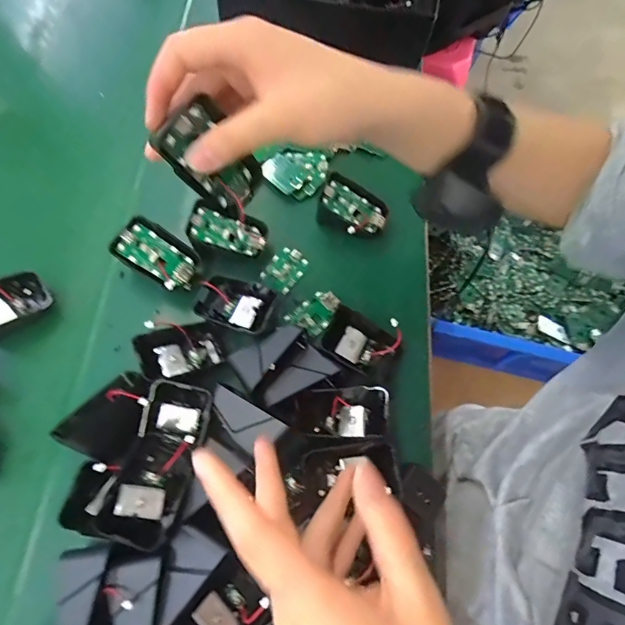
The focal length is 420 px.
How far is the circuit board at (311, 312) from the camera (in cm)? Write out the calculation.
Edge pixels: (299, 327), (333, 293)
Real span ~ 4.4 cm
Apparent span = sqrt((333 - 299)**2 + (327 - 293)**2) = 48 px
Depth = focal length * real span / apparent span = 420 * 4.4 / 48 = 38.5 cm
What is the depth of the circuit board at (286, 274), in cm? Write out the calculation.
Edge pixels: (299, 251), (270, 289)
Real span ~ 4.5 cm
Apparent span = sqrt((299 - 270)**2 + (289 - 251)**2) = 48 px
Depth = focal length * real span / apparent span = 420 * 4.5 / 48 = 39.4 cm
